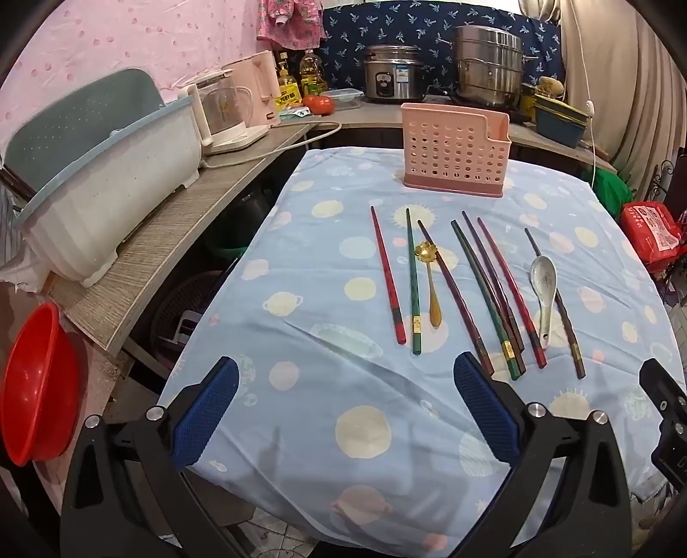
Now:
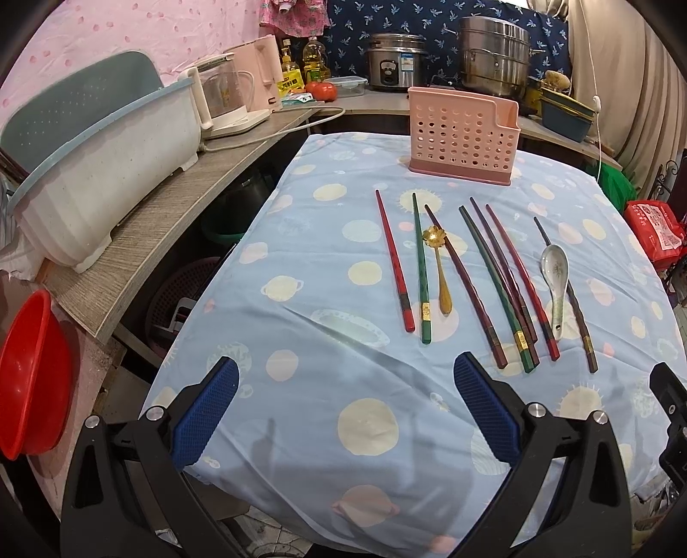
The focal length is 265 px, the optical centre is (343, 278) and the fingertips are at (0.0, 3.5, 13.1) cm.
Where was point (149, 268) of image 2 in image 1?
[156, 283]
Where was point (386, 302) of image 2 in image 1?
[380, 316]
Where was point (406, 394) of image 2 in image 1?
[400, 402]
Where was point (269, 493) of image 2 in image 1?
[274, 495]
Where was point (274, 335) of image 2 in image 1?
[276, 348]
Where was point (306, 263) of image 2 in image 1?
[306, 279]
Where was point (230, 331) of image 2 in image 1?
[234, 344]
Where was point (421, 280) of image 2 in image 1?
[413, 294]
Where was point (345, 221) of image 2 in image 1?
[342, 237]
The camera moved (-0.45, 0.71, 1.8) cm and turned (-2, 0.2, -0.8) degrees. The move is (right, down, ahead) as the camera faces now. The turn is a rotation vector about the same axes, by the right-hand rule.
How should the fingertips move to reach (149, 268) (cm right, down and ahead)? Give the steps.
In image 1: (156, 283)
Lens distortion: too large to triangulate
Estimated depth ≈ 25.2 cm
Right of the camera ≈ -23.1 cm
Down from the camera ≈ -1.3 cm
Offset = (right, down, depth) − fingertips = (-23.1, -1.3, 25.2) − (0.0, 3.5, 13.1) = (-23.1, -4.8, 12.1) cm
Would the fingertips close on that exact spot? no
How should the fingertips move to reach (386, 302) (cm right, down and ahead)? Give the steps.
In image 1: (380, 316)
Lens distortion: small
Corrected for the turn = (380, 316) rotated by (2, -0.2, 0.8) degrees = (378, 307)
Shift in x = 378 − 386 = -8 px, too small to triangulate
Estimated depth ≈ 25.0 cm
Right of the camera = (x − centre x) × depth / focal length = (386 − 343) × 25.0 / 265 = 4.1 cm
Down from the camera = (y − centre y) × depth / focal length = (302 − 278) × 25.0 / 265 = 2.3 cm
Offset = (right, down, depth) − fingertips = (4.1, 2.3, 25.0) − (0.0, 3.5, 13.1) = (4.1, -1.2, 11.9) cm
Would the fingertips close on that exact spot? no
